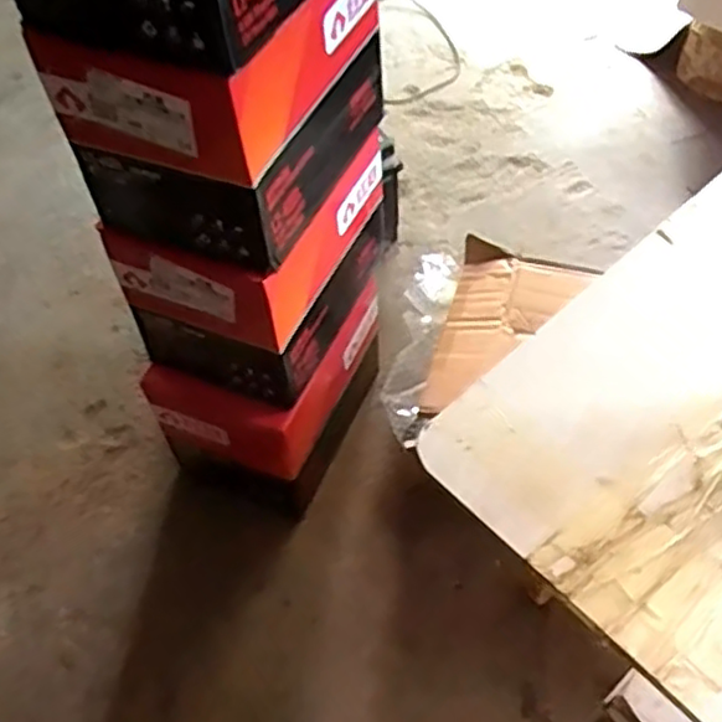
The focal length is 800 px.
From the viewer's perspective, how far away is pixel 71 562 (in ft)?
3.394

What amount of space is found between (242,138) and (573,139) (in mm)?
927

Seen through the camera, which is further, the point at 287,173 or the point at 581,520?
the point at 287,173

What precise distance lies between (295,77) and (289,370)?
0.312m

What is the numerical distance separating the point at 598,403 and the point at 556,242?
721mm

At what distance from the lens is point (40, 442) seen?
3.779ft

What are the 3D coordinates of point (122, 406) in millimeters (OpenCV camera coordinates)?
(-340, 64, 1155)

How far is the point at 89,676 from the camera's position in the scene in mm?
914

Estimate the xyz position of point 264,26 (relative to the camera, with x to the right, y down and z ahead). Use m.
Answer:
(-0.065, -0.224, 0.535)

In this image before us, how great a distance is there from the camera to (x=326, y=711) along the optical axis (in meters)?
0.891

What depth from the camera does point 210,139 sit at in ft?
1.969

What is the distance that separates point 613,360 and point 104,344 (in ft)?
2.681

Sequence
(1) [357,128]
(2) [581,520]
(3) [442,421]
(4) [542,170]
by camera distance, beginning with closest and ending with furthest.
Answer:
1. (2) [581,520]
2. (3) [442,421]
3. (1) [357,128]
4. (4) [542,170]

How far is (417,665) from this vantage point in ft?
2.997

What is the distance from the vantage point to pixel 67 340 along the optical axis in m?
1.164

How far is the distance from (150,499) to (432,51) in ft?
3.196

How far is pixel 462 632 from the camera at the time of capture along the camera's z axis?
0.923m

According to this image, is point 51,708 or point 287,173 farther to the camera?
point 51,708

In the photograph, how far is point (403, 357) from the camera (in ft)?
3.476

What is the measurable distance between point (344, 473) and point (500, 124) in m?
0.703

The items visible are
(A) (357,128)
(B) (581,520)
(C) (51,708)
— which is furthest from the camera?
(C) (51,708)

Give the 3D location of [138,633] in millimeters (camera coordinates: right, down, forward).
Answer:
(-253, 310, 929)

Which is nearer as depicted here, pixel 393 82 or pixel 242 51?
pixel 242 51
